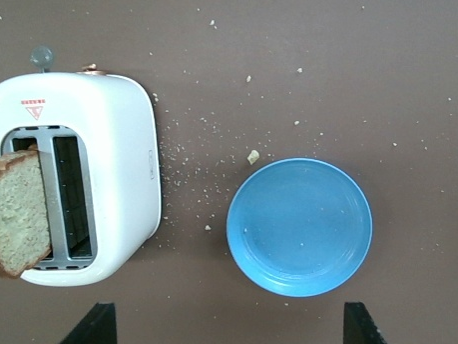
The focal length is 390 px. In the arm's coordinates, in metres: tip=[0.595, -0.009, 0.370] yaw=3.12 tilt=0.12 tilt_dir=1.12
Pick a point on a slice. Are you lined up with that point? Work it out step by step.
Slice: at (7, 217)
Spot straight below the gripper: (262, 154)
Offset right in the picture ≈ -0.217 m
Offset up in the picture ≈ -0.015 m
Picture right, in the arm's axes = (cos(yaw), sin(yaw)) = (cos(3.12), sin(3.12)) = (-1.000, 0.022)
Picture up, in the arm's axes = (-sin(yaw), cos(yaw)) = (-0.022, -1.000)
Move = offset right × picture right + offset up × picture up = -0.217 × (-1.000, 0.022) + (-0.015) × (-0.022, -1.000) = (0.217, 0.010) m
Target = tip + move = (0.595, -0.009) + (0.217, 0.010) = (0.812, 0.001) m
Distance to move = √(0.217² + 0.010²) = 0.217 m
Lined up (within 0.02 m)? 0.217 ≥ 0.02, so no
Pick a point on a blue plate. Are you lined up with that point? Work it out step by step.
Blue plate: at (299, 219)
Spot straight below the gripper: (262, 154)
Offset right in the picture ≈ 0.051 m
Offset up in the picture ≈ -0.091 m
Picture right, in the arm's axes = (cos(yaw), sin(yaw)) = (cos(3.12), sin(3.12)) = (-1.000, 0.022)
Picture up, in the arm's axes = (-sin(yaw), cos(yaw)) = (-0.022, -1.000)
Move = offset right × picture right + offset up × picture up = 0.051 × (-1.000, 0.022) + (-0.091) × (-0.022, -1.000) = (-0.049, 0.092) m
Target = tip + move = (0.595, -0.009) + (-0.049, 0.092) = (0.546, 0.083) m
Distance to move = √((-0.049)² + 0.092²) = 0.104 m
Lined up (within 0.02 m)? 0.104 ≥ 0.02, so no
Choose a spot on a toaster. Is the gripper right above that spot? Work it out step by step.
Toaster: at (89, 122)
Spot straight below the gripper: (262, 154)
Offset right in the picture ≈ -0.160 m
Offset up in the picture ≈ 0.063 m
Picture right, in the arm's axes = (cos(yaw), sin(yaw)) = (cos(3.12), sin(3.12)) = (-1.000, 0.022)
Picture up, in the arm's axes = (-sin(yaw), cos(yaw)) = (-0.022, -1.000)
Move = offset right × picture right + offset up × picture up = -0.160 × (-1.000, 0.022) + 0.063 × (-0.022, -1.000) = (0.159, -0.067) m
Target = tip + move = (0.595, -0.009) + (0.159, -0.067) = (0.754, -0.076) m
Distance to move = √(0.159² + (-0.067)²) = 0.173 m
Lined up (within 0.02 m)? 0.173 ≥ 0.02, so no
